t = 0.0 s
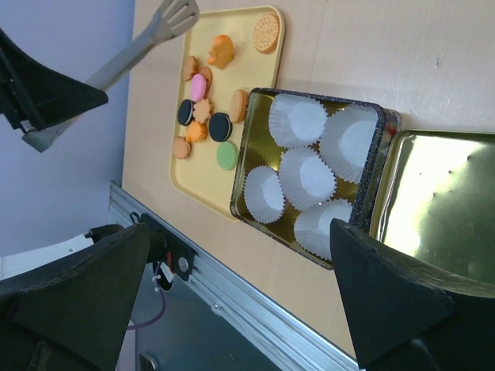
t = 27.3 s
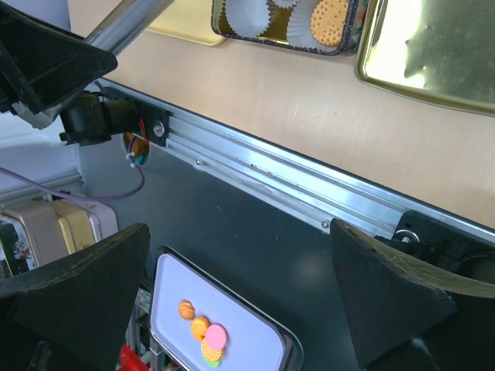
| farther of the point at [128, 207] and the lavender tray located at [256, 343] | The point at [128, 207]. |
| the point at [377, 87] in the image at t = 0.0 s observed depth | 0.325 m. |
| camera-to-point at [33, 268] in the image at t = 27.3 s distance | 0.714 m. |
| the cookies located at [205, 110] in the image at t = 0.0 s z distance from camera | 0.507 m. |
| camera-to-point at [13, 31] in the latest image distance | 0.218 m. |
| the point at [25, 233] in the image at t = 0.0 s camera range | 0.741 m. |
